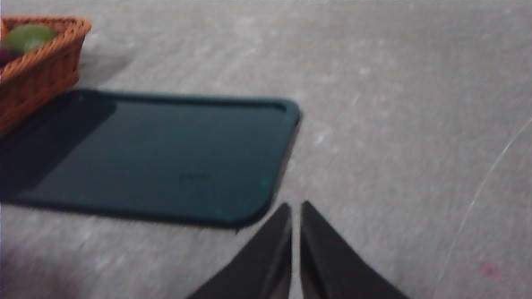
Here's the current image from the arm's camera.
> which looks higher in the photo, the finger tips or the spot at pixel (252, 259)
In the photo, the finger tips appear higher than the spot at pixel (252, 259).
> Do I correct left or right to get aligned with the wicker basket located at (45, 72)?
Should be left.
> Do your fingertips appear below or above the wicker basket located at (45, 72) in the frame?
In the frame, the fingertips are below the wicker basket located at (45, 72).
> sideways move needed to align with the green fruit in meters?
Probably 0.287 m left.
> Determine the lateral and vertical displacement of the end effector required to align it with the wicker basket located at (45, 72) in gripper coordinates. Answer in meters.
Move 0.256 m left and 0.035 m down.
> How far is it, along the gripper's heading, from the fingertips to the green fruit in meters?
About 0.329 m, forward only.
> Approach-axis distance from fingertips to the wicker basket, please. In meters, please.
The wicker basket is 0.303 m ahead.
